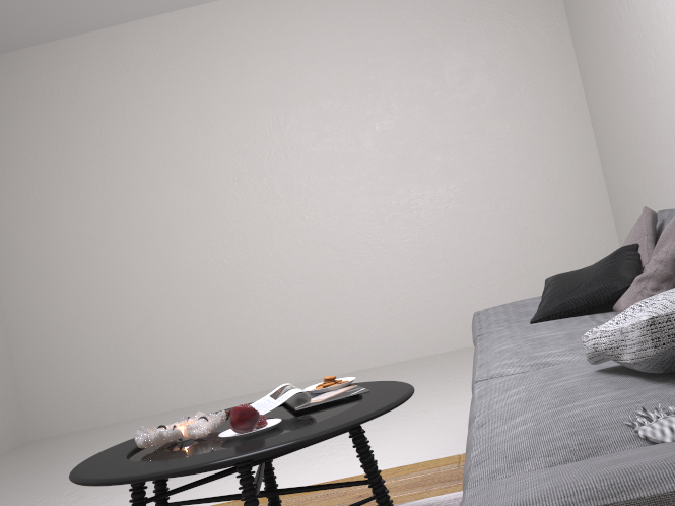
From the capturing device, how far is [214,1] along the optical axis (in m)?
7.46

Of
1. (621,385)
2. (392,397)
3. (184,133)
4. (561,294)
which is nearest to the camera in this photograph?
(621,385)

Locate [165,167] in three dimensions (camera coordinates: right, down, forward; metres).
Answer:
(-1.41, -0.71, 7.55)

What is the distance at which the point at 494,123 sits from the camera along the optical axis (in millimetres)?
7104

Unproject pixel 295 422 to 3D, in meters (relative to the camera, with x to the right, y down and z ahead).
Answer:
(-0.11, 0.45, 2.42)

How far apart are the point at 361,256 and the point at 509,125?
1.59 meters

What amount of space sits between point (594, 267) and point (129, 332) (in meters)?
5.12

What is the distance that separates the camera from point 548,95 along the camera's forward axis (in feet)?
23.1

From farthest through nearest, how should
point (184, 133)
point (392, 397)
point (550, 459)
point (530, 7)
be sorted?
point (184, 133), point (530, 7), point (392, 397), point (550, 459)

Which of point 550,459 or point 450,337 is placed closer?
point 550,459

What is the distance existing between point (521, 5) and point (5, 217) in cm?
462

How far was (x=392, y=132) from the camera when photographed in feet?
23.7

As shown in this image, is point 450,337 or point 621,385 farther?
point 450,337

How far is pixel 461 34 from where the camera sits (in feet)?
23.4

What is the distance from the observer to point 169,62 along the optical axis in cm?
753

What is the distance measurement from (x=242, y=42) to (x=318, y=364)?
8.89ft

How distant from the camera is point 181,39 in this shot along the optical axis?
24.6ft

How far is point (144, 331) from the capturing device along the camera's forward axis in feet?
24.9

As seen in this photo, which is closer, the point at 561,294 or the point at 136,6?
the point at 561,294

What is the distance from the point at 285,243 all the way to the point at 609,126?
9.03ft

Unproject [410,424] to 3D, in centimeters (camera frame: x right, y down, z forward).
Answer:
(36, 84, 446)

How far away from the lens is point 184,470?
81.8 inches

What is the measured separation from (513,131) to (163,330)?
328 cm
